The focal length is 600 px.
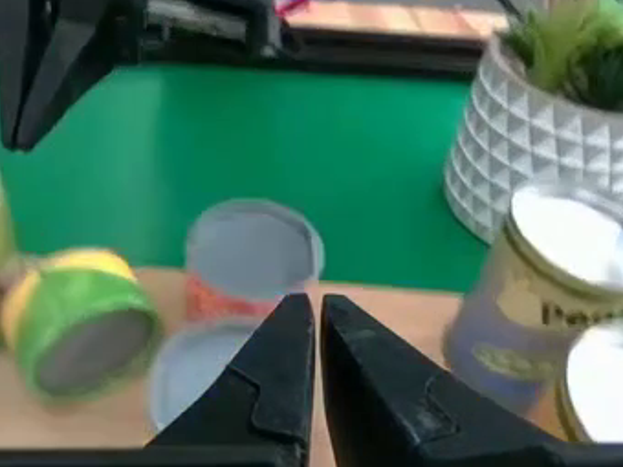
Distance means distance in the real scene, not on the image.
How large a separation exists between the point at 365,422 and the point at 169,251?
1.119 ft

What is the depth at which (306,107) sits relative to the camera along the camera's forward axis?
0.553 meters

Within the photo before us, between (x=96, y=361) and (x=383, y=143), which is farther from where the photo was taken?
(x=383, y=143)

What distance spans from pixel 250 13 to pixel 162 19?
43 millimetres

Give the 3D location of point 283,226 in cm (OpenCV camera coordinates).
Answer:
(-1.5, -0.4, 29.5)

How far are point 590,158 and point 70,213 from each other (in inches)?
13.67

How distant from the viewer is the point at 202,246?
0.274 metres

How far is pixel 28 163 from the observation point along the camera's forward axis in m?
0.442

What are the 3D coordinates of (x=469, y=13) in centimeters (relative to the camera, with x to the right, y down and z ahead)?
(19.7, -27.6, 75.4)

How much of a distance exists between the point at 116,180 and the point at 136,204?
0.103 ft

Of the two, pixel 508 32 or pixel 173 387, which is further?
pixel 508 32

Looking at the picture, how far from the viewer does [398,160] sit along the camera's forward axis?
513 mm

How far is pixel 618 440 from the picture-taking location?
0.608 ft

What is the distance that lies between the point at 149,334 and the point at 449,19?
0.603 metres

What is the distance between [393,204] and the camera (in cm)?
47.0

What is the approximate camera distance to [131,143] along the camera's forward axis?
0.479 m

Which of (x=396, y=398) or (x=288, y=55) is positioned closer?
(x=396, y=398)

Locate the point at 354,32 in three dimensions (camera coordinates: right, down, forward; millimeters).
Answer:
(45, -215, 636)

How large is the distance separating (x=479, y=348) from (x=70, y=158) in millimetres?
336

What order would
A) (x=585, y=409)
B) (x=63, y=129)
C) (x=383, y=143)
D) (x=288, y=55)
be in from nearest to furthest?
(x=585, y=409) → (x=63, y=129) → (x=383, y=143) → (x=288, y=55)

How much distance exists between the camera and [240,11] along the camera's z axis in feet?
0.869

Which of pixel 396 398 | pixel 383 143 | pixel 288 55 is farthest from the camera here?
pixel 288 55

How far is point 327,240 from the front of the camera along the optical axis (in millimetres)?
431
